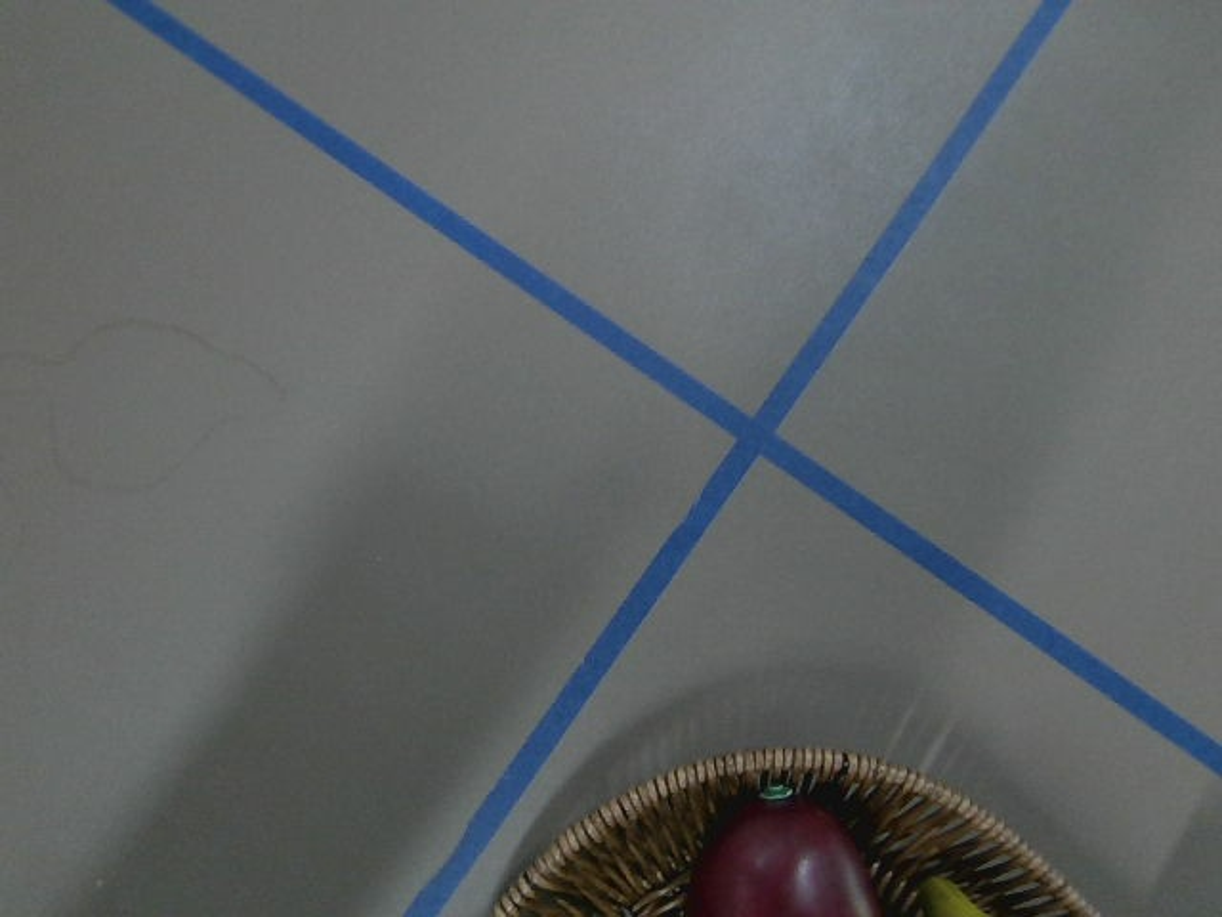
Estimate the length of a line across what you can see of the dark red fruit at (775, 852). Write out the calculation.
Physical size: about 5.0 cm
Edges: (701, 852), (858, 852)
Apparent size = 858 - 701 = 157 px
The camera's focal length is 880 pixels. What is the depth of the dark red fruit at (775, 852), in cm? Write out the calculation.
Distance from the camera = focal length * physical size / apparent size = 880 * 5.0 / 157 = 28.0 cm
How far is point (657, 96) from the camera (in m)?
0.355
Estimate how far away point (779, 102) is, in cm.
35.7
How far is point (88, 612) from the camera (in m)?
0.323
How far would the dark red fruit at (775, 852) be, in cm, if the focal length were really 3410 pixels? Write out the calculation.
Distance from the camera = focal length * physical size / apparent size = 3410 * 5.0 / 157 = 108.6 cm
